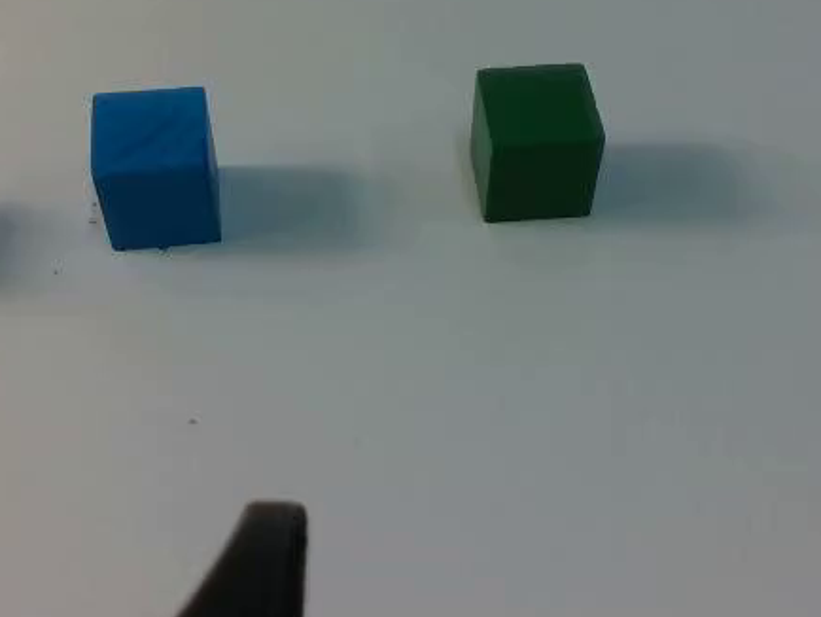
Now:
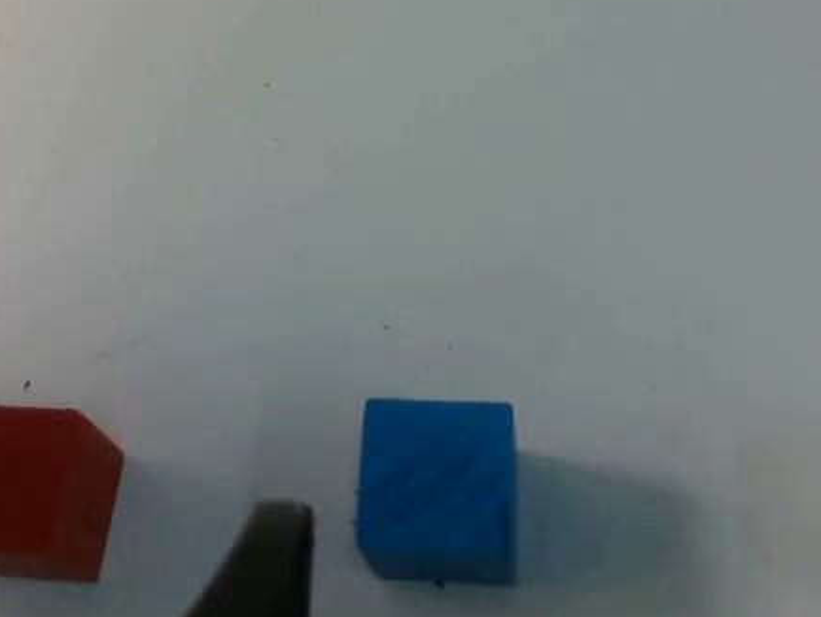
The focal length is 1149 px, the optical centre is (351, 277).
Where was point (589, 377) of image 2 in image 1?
[268, 119]
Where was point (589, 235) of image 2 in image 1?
[262, 41]
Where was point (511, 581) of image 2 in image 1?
[218, 236]
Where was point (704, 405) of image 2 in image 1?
[352, 126]
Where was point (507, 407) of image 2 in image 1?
[200, 89]
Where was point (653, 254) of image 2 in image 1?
[309, 47]
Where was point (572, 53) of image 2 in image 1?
out of view
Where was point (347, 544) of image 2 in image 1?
[88, 235]
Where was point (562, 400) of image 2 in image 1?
[250, 134]
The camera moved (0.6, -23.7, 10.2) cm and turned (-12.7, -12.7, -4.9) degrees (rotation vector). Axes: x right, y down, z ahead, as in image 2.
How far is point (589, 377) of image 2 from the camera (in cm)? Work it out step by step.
Same point in image 1: (268, 119)
Lens distortion: small
Corrected for the turn = (268, 119) rotated by (12.7, 12.7, 4.9) degrees = (554, -153)
Parallax in y = -153 - 377 = -530 px
Pixels from centre = -153 - 277 = -430 px
Depth = (focal length · move down - pixels from centre · move ahead) / parallax = (1149 · (-23.7) - (-430) · 10.2) / (-530) = (-27231.3 - (-4386)) / (-530) = -22845.3 / (-530) = 43.1 cm
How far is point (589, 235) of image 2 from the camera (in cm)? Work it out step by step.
Same point in image 1: (262, 41)
Lens distortion: small
Corrected for the turn = (262, 41) rotated by (12.7, 12.7, 4.9) degrees = (556, -243)
Parallax in y = -243 - 235 = -478 px
Pixels from centre = -243 - 277 = -520 px
Depth = (focal length · move down - pixels from centre · move ahead) / parallax = (1149 · (-23.7) - (-520) · 10.2) / (-478) = (-27231.3 - (-5304)) / (-478) = -21927.3 / (-478) = 45.9 cm
